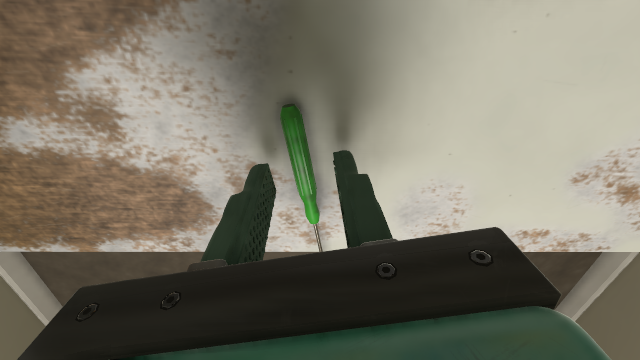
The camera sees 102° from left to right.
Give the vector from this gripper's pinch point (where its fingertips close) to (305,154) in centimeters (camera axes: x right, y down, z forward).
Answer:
(0.1, -1.1, 0.6)

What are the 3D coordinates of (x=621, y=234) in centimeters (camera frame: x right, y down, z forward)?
(25.1, 4.5, 21.6)

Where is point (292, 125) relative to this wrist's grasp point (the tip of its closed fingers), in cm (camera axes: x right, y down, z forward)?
(-0.6, -2.6, -0.6)

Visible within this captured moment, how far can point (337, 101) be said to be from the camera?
15.2cm

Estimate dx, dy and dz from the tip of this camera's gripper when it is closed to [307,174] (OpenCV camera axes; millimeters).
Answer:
(2, 1, 11)

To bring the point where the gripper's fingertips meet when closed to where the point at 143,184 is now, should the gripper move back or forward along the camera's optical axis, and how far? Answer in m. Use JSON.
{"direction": "forward", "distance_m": 0.024}

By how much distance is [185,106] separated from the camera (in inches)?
5.92

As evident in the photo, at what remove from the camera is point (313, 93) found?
5.87 inches

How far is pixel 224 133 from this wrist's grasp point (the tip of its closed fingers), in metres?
0.055

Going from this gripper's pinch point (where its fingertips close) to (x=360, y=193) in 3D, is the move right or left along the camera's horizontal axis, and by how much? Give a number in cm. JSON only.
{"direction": "right", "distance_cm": 2.6}

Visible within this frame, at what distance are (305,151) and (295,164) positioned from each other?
0.034 feet

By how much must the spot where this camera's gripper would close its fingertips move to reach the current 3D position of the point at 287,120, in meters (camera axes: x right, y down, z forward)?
(-0.009, -0.029, -0.007)

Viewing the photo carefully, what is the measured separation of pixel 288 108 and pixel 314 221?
0.268 feet

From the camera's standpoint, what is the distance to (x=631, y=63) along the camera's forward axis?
146mm

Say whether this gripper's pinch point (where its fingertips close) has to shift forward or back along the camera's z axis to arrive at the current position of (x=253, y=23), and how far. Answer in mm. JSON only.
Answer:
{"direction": "back", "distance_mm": 22}

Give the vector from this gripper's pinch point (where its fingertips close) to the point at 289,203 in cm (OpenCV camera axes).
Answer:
(-1.3, 2.2, 3.6)

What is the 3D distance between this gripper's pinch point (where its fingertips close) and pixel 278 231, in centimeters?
7.0

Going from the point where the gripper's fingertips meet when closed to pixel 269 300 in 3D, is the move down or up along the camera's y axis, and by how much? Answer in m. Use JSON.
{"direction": "down", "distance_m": 0.031}

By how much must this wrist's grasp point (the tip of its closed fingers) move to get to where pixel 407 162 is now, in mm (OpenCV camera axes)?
(68, -7, 22)
